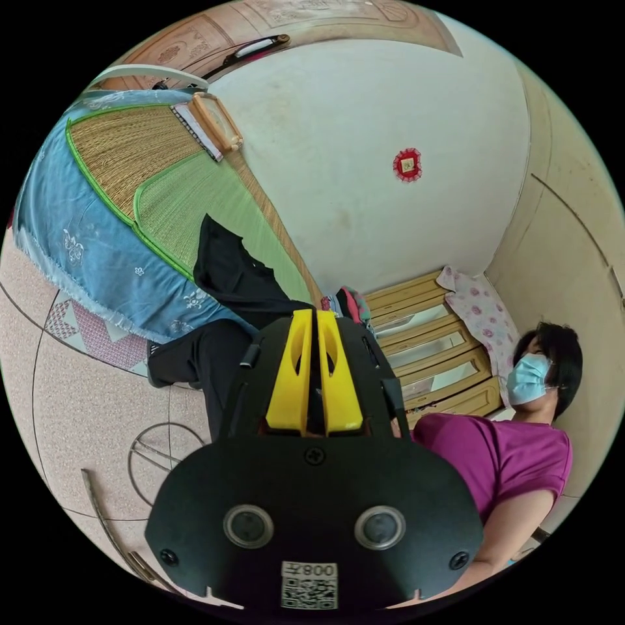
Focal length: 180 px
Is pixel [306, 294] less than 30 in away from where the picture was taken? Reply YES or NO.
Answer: NO.
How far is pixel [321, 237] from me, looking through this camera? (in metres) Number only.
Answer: 1.542
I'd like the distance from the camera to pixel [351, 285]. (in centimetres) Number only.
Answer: 218.3
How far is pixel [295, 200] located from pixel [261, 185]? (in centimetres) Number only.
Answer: 27.5
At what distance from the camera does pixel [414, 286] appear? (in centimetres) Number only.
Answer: 214.3
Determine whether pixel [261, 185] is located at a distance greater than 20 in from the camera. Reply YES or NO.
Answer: YES.
